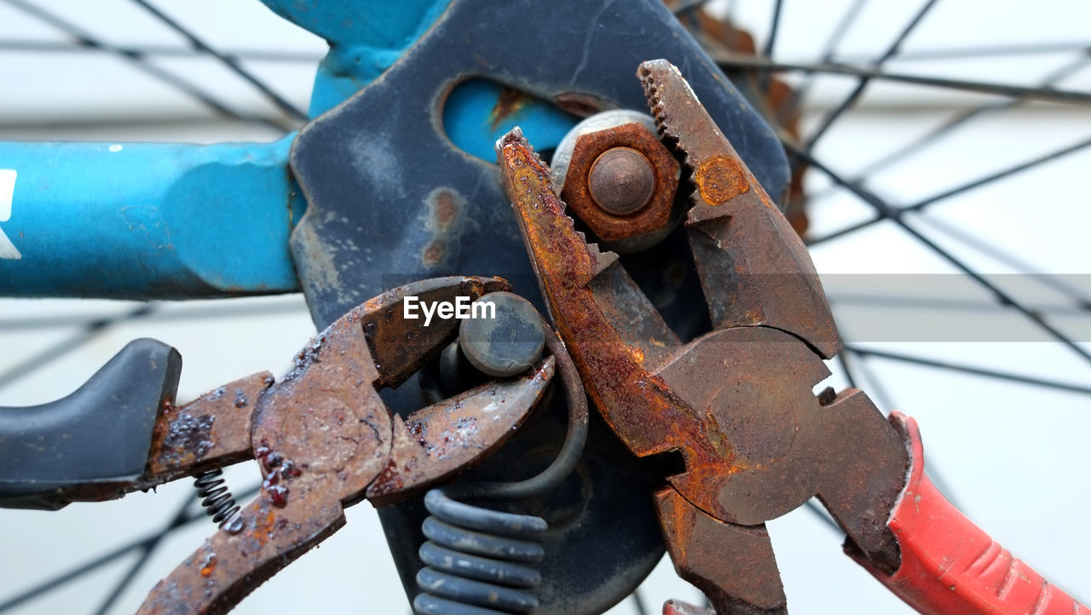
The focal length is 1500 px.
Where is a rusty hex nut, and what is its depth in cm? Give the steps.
Pixel: (620, 182)
Edge pixels: (608, 128), (633, 236)
Apparent span = √((633 - 608)² + (236 - 128)²) = 111 px
Actual span ≈ 1.5 cm
Depth = focal length × actual span / apparent span = 1500 × 1.5 / 111 = 20.3 cm
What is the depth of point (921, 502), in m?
0.203
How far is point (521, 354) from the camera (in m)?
0.193
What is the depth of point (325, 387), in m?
0.193
